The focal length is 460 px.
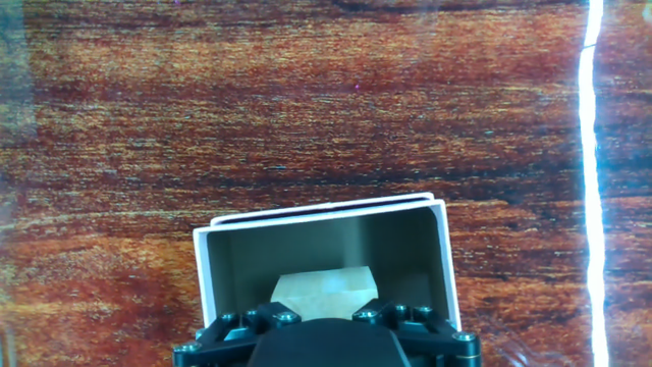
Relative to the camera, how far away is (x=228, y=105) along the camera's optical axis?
1.157ft

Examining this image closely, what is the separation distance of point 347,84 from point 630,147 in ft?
0.709

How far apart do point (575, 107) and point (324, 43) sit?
0.639 feet

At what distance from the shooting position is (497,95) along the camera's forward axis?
1.143 feet

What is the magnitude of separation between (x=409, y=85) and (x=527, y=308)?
0.188m

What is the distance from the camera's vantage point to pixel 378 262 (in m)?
0.335

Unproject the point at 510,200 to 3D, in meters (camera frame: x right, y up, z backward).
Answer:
(0.135, -0.008, -0.344)

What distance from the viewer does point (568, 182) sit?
0.344 m

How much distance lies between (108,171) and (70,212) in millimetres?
42

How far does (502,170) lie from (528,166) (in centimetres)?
1.9

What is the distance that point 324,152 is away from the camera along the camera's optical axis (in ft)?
1.147

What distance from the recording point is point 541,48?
349 mm

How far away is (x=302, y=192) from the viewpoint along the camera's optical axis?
348 millimetres

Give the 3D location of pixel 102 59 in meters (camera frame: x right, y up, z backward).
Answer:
(-0.175, 0.100, -0.356)

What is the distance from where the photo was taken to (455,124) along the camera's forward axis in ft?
1.142

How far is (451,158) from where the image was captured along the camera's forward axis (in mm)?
347

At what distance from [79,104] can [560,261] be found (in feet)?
1.252

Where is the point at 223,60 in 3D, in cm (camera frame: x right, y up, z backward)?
(-8.2, 9.9, -35.4)
